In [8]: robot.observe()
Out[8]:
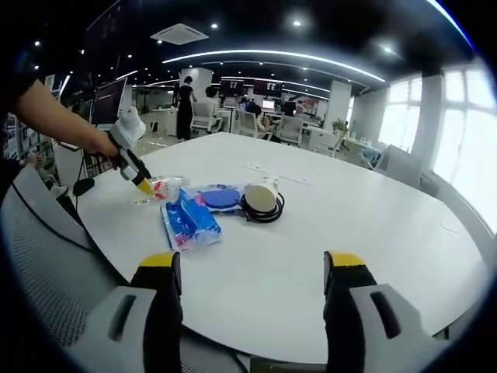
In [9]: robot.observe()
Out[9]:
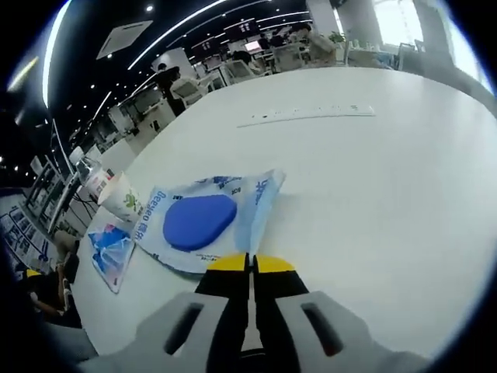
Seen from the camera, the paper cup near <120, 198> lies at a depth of 0.19 m.
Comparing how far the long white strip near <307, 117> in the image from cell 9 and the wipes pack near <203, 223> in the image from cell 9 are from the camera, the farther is the long white strip.
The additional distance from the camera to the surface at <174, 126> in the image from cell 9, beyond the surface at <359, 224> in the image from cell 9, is 0.45 m.
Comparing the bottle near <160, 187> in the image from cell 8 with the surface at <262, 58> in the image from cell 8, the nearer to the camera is the bottle near <160, 187> in the image from cell 8.
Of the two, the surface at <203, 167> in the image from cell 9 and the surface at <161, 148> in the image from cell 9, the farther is the surface at <161, 148> in the image from cell 9.
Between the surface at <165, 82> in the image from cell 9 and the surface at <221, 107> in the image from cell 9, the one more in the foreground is the surface at <221, 107> in the image from cell 9.
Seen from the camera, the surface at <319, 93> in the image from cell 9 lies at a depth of 0.36 m.
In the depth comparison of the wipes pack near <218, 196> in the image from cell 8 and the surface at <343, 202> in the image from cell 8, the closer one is the wipes pack near <218, 196> in the image from cell 8.
